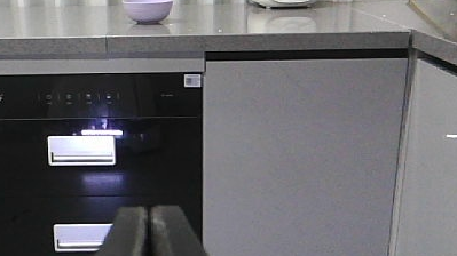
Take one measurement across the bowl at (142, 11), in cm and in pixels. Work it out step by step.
Real span ~ 11.1 cm
Edge pixels: (125, 11), (170, 11)
Span in the image = 170 - 125 = 45 px
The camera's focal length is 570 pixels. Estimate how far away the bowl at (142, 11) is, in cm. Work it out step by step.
Distance from the camera = focal length * real span / span in the image = 570 * 11.1 / 45 = 140.6 cm
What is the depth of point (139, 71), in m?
1.303
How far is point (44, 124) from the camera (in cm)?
134.6
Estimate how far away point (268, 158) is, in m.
1.353
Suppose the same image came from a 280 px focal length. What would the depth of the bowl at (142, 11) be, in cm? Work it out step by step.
Distance from the camera = focal length * real span / span in the image = 280 * 11.1 / 45 = 69.1 cm
